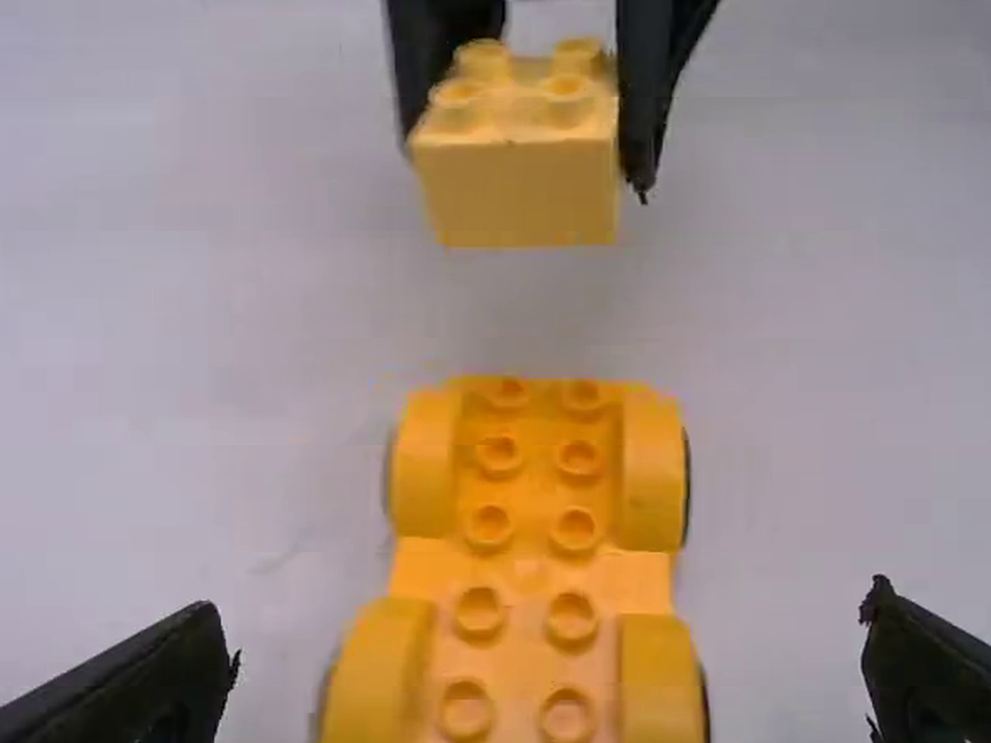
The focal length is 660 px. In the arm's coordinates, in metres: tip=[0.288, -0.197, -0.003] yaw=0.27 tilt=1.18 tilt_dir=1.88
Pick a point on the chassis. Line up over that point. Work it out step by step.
Chassis: pixel (531, 576)
Where the gripper would land: (553, 669)
Gap right in the picture ≈ -0.005 m
Gap up in the picture ≈ 0.016 m
Picture right, in the arm's axes = (cos(yaw), sin(yaw)) = (cos(0.27), sin(0.27)) = (0.964, 0.267)
Picture up, in the arm's axes = (-sin(yaw), cos(yaw)) = (-0.267, 0.964)
Move = gap right × picture right + gap up × picture up = -0.005 × (0.964, 0.267) + 0.016 × (-0.267, 0.964) = (-0.009, 0.014) m
Target = tip + move = (0.288, -0.197) + (-0.009, 0.014) = (0.279, -0.183) m
Distance to move = √((-0.009)² + 0.014²) = 0.017 m
Lined up before the move (within 0.02 m)? 0.017 < 0.02, so yes
